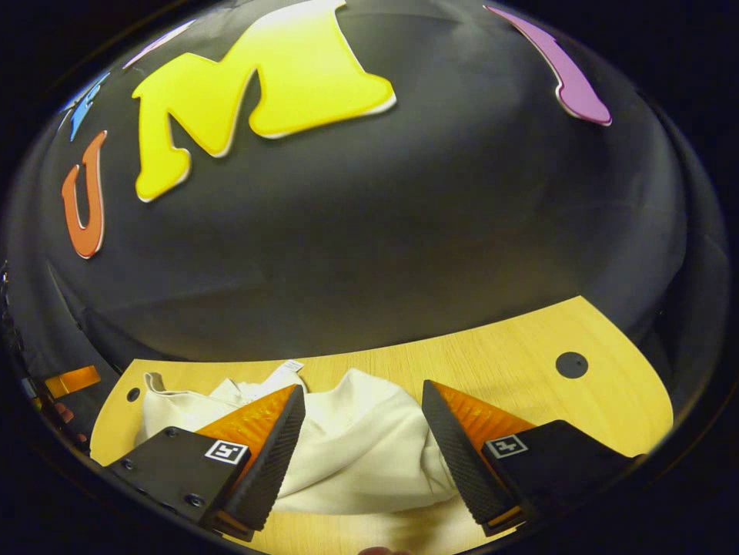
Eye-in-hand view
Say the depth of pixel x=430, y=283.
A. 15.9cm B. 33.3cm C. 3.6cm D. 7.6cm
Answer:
B
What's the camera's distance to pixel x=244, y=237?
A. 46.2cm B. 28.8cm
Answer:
B
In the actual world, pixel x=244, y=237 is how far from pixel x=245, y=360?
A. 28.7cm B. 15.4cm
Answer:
A
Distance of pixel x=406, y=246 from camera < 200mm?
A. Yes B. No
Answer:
B
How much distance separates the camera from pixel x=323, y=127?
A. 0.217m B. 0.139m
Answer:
A
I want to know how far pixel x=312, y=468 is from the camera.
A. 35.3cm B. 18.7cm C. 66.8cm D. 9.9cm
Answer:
B
